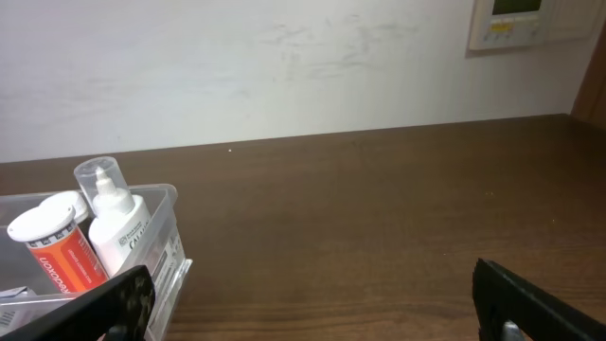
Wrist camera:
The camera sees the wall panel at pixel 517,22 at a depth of 0.52 m.
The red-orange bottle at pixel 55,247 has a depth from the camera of 0.20 m.
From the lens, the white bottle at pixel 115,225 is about 0.24 m away.
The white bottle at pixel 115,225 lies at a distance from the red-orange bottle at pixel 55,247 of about 0.05 m.
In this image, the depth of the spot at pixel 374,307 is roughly 0.27 m.
